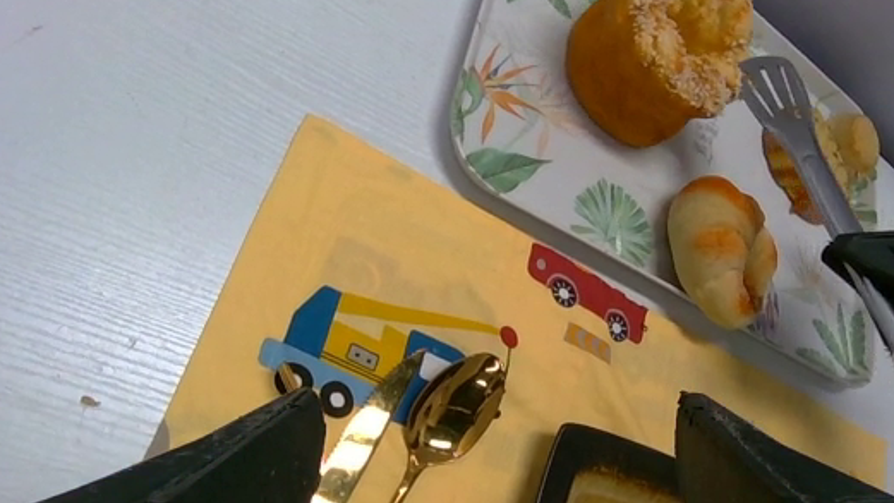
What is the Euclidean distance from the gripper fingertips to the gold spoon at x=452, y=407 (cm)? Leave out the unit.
19.0
